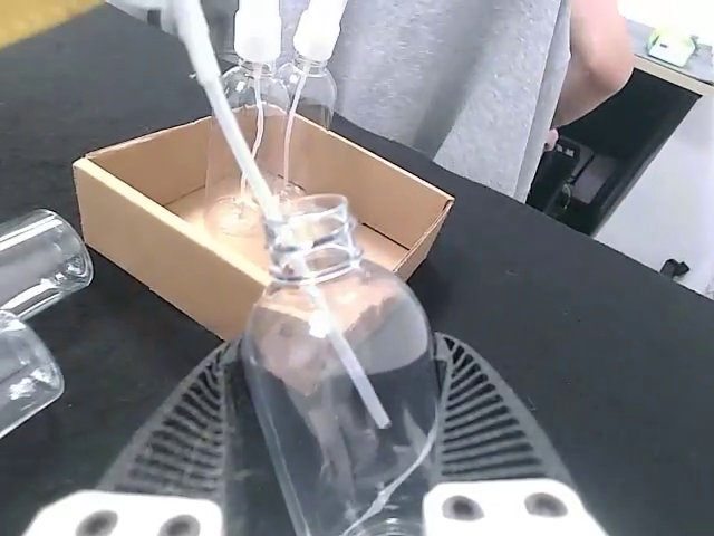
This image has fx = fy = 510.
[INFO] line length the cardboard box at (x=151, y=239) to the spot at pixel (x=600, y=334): 10.5 inches
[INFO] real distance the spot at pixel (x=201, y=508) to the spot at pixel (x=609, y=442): 9.5 inches
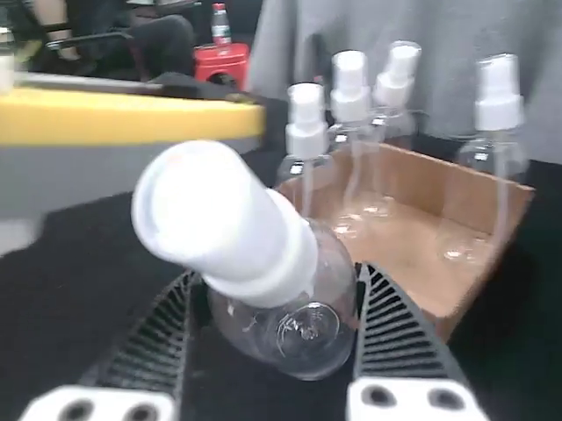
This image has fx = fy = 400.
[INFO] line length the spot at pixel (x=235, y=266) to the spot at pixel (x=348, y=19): 24.4 inches
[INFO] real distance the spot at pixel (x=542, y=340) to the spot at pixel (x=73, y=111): 11.2 inches
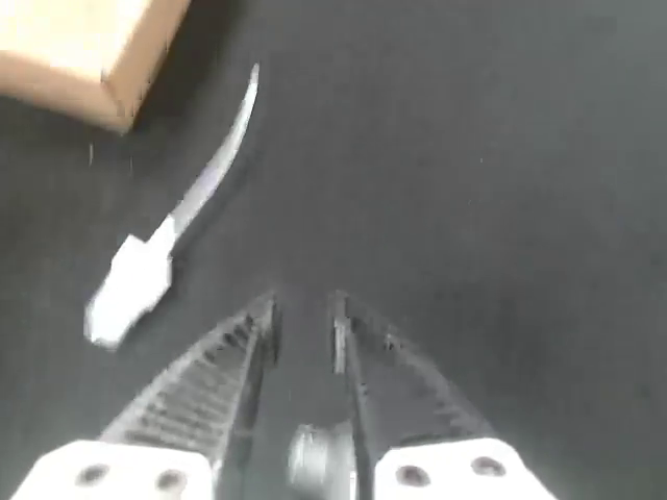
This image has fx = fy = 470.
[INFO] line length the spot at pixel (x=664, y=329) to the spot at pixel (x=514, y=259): 3.8 inches
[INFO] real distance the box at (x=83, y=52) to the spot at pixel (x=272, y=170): 3.9 inches
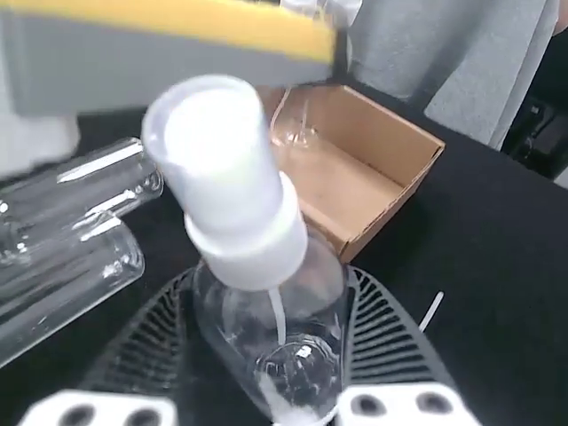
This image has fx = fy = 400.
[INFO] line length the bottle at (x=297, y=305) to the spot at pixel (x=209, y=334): 0.9 inches
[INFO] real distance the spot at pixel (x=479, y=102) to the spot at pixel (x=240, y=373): 24.1 inches
